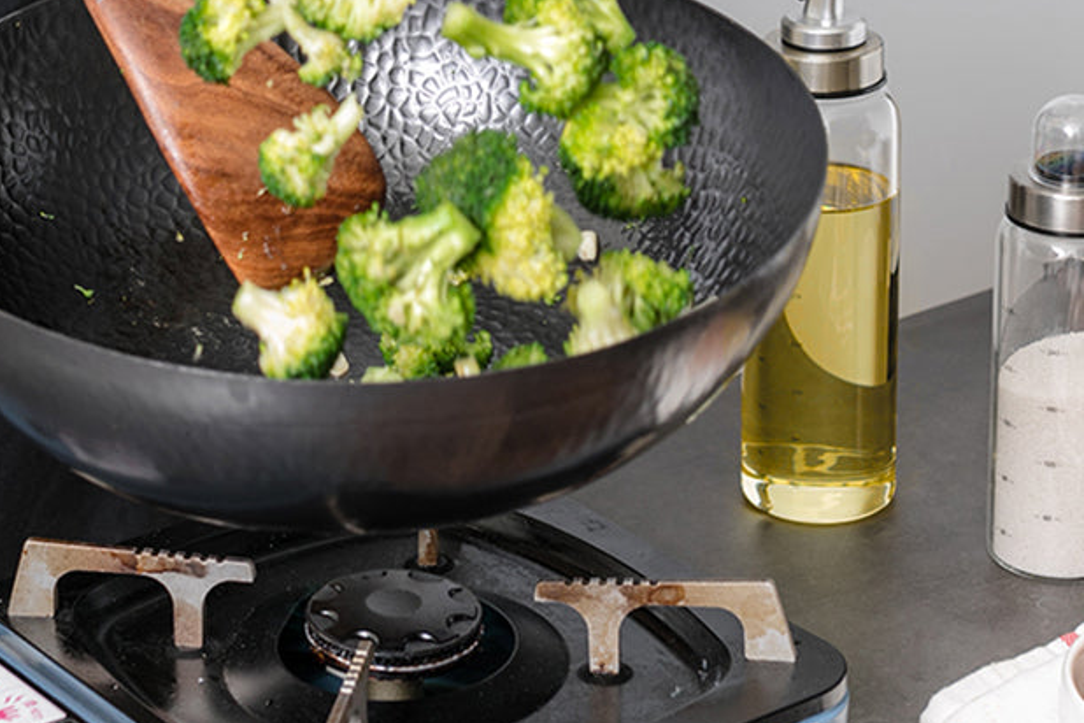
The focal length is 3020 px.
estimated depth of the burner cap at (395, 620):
41.6 in
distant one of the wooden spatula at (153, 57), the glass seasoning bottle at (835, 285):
The glass seasoning bottle
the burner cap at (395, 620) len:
2.4 in
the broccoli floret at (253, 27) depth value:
38.9 in
